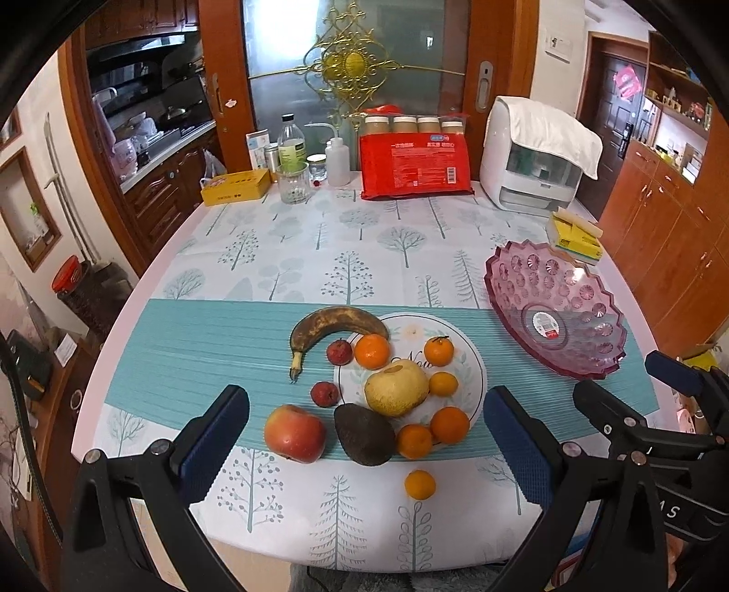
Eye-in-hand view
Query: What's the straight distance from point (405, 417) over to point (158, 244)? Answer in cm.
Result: Roughly 161.0 cm
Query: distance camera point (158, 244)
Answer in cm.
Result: Roughly 125.3 cm
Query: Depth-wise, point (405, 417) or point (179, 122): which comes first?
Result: Point (405, 417)
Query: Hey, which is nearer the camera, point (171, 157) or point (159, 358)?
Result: Point (159, 358)
